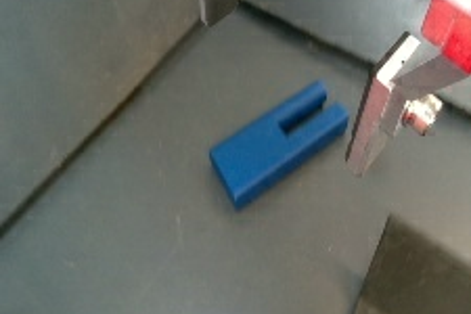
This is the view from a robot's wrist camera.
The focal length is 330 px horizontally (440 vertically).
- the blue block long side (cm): 9.7
